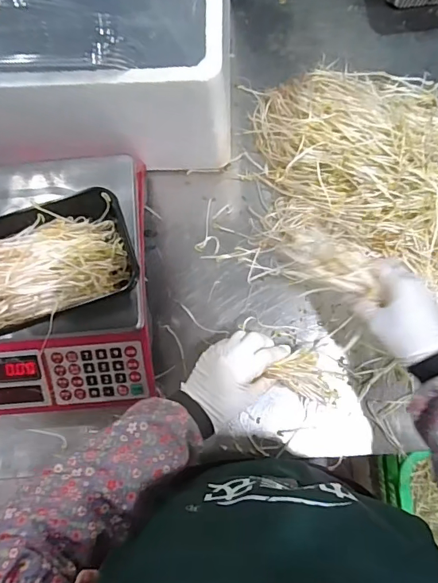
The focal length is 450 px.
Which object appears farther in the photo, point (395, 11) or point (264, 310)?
point (395, 11)

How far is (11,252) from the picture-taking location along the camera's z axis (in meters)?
0.477

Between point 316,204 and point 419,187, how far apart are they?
5.67 inches

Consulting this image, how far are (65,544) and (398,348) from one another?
344 mm

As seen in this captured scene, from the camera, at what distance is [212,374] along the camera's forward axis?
487 mm

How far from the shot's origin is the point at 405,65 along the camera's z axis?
689 mm

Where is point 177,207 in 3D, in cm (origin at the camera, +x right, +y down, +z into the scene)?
(-5.9, -12.0, 66.1)

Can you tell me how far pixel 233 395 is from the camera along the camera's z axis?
1.596 feet

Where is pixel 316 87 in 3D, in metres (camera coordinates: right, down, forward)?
(0.141, -0.292, 0.654)

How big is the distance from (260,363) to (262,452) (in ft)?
0.516

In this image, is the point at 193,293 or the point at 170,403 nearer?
the point at 170,403

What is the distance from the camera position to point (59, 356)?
556 mm

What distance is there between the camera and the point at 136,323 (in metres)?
0.525

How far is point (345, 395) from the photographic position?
0.589 metres

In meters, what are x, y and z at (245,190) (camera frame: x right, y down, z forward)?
(0.040, -0.145, 0.659)

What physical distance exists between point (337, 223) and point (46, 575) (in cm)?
51.3

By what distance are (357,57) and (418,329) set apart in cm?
47.9

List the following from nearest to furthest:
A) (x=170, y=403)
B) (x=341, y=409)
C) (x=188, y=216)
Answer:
(x=170, y=403)
(x=341, y=409)
(x=188, y=216)

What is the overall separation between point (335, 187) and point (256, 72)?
235 mm

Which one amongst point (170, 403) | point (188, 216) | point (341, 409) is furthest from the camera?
point (188, 216)

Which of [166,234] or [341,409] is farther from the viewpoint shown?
[166,234]

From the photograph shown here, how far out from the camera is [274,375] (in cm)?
51.7

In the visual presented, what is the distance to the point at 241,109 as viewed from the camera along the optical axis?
0.685 metres
